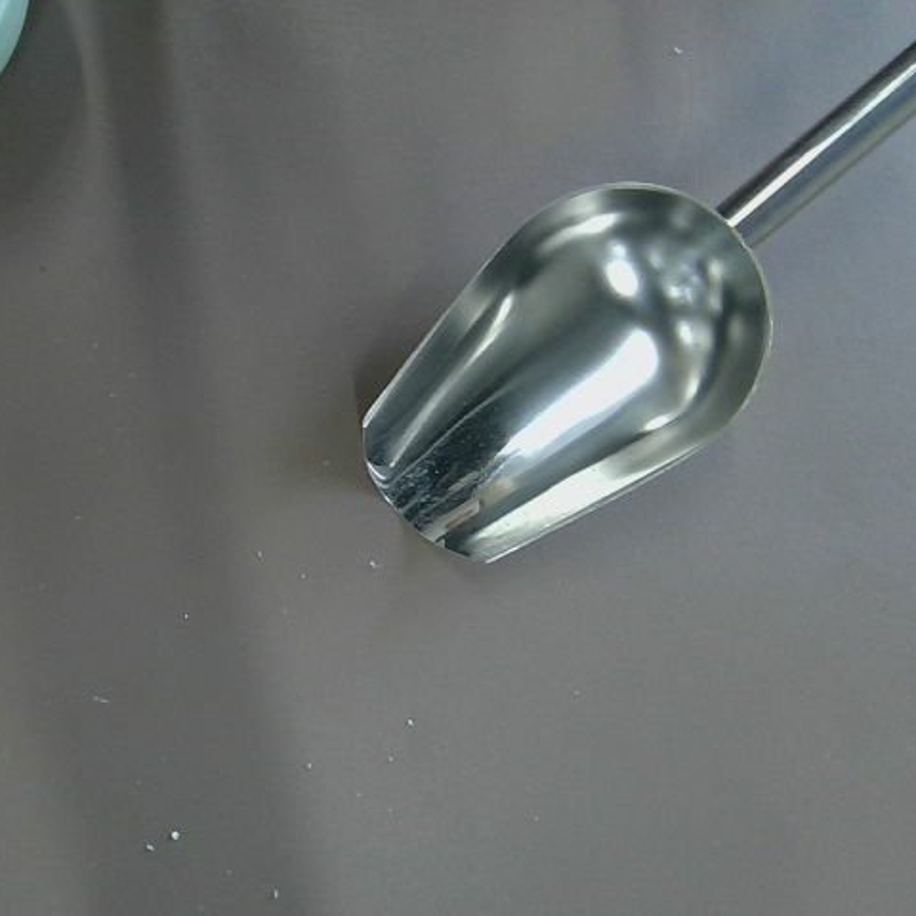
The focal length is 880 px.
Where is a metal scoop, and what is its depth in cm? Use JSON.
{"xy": [603, 344], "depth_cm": 30.7}
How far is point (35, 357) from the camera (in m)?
0.338
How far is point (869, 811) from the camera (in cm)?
33.6
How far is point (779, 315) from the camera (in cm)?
32.9
